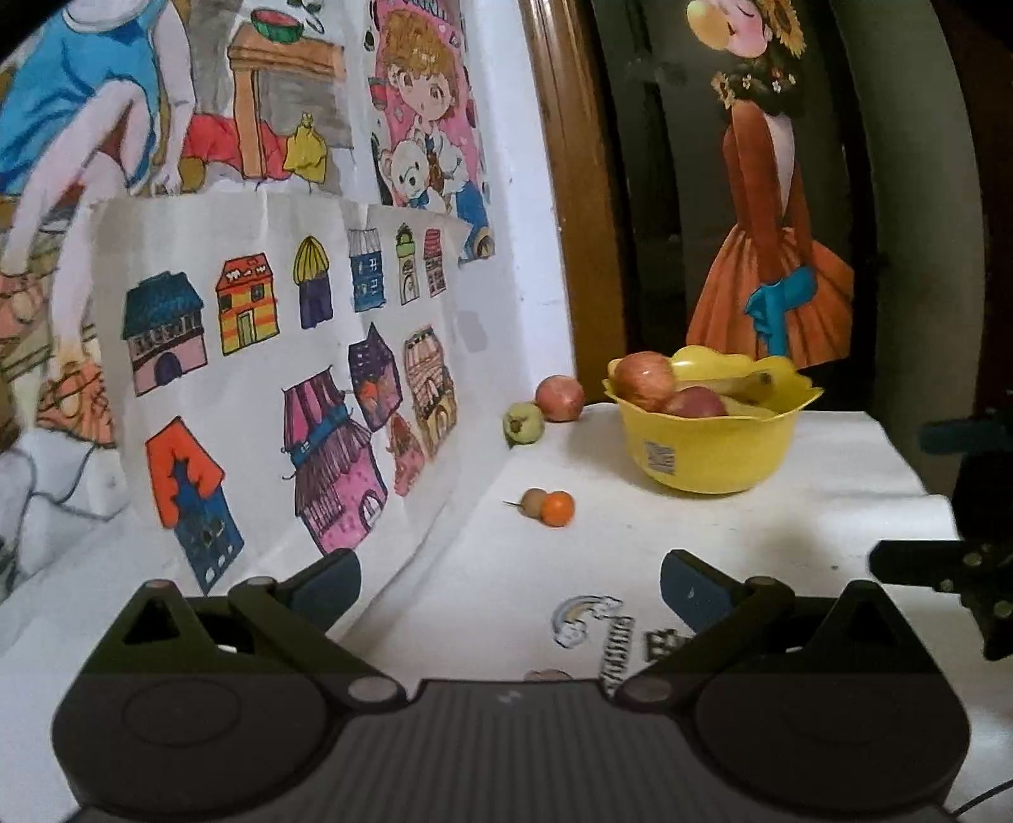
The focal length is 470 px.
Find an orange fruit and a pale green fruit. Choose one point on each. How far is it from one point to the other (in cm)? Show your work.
Orange fruit: pixel (557, 509), depth ≈ 40.9 cm
Pale green fruit: pixel (522, 421), depth ≈ 56.9 cm
Offset in the image plane ≈ 8.8 cm
Depth offset = 56.9 - 40.9 = 16.0 cm
Distance = √(offset in the image plane² + depth offset²) = √(8.8² + 16.0²) = 18.3 cm
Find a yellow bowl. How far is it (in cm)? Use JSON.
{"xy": [708, 455], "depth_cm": 37.3}
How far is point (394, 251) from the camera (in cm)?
34.1
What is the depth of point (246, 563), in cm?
20.9
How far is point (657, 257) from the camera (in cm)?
80.5
